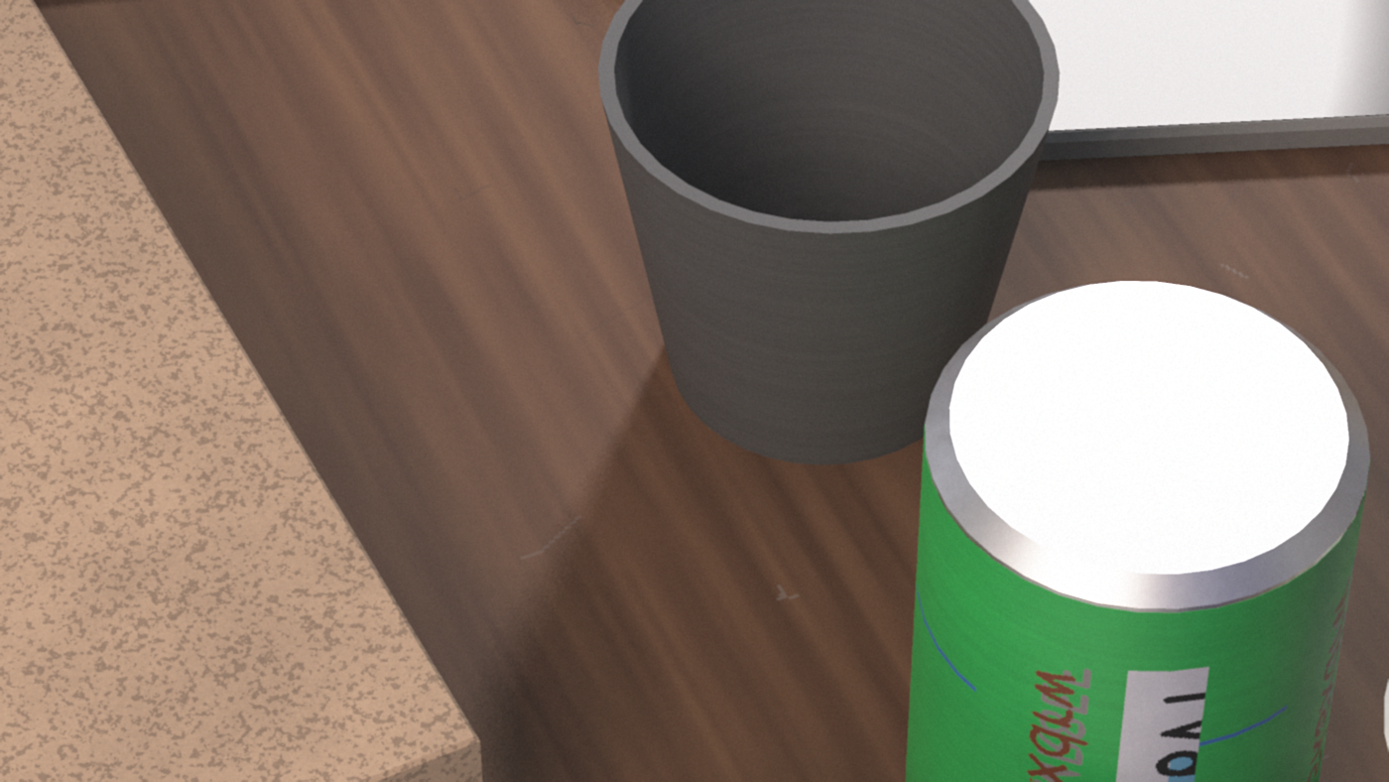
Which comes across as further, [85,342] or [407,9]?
[407,9]

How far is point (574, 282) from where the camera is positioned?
3.008ft

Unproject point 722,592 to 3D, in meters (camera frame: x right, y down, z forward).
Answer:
(0.005, 0.039, 0.859)

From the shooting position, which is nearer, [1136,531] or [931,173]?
[1136,531]

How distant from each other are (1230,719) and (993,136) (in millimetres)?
173

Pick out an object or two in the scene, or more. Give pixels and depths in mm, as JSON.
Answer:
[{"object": "can", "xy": [1133, 545], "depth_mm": 722}]

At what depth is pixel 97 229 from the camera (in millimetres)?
852

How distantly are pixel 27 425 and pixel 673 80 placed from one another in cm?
14.9

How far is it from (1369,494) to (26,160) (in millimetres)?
271

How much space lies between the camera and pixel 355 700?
2.536 feet

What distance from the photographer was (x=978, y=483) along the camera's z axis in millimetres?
731

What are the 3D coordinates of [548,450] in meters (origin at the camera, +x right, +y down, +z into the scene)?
(-0.029, 0.012, 0.885)

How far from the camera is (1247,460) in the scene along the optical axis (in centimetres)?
73.4

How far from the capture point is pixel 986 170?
34.69 inches

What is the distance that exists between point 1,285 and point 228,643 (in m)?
0.101

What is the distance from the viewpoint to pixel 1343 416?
2.431 feet

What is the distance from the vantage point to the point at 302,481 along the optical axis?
0.808m

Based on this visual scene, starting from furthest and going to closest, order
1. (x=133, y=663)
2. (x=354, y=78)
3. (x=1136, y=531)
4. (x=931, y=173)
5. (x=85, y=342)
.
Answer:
1. (x=354, y=78)
2. (x=931, y=173)
3. (x=85, y=342)
4. (x=133, y=663)
5. (x=1136, y=531)
